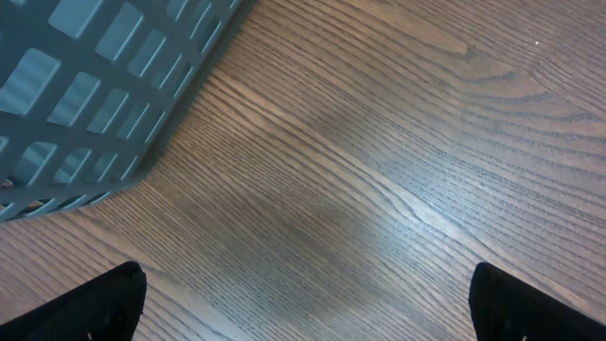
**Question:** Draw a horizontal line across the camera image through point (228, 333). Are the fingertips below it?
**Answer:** No.

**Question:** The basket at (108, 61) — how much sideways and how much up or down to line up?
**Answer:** 3.5 inches left, then 2.2 inches up.

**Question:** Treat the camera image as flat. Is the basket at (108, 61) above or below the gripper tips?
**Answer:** Above.

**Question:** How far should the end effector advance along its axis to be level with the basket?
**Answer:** Approx. 3.0 inches.

